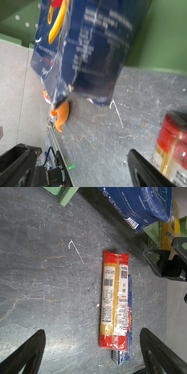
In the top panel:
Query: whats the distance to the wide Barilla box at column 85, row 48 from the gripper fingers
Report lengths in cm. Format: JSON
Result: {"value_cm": 8.2}
